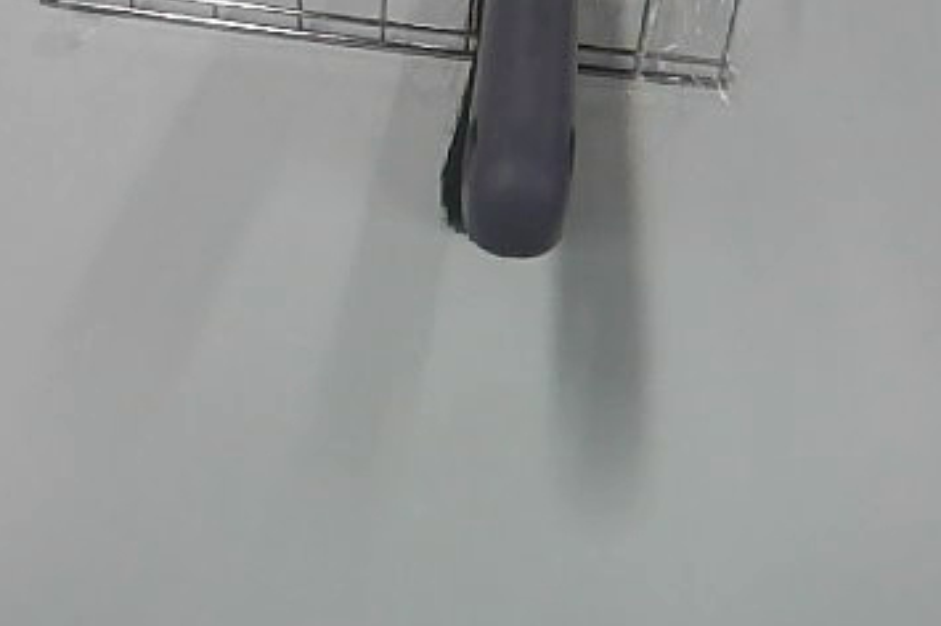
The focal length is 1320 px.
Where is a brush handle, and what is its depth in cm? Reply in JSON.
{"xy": [526, 72], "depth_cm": 33.9}
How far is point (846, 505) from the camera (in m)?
0.43
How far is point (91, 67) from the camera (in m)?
0.55
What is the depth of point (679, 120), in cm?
55.0
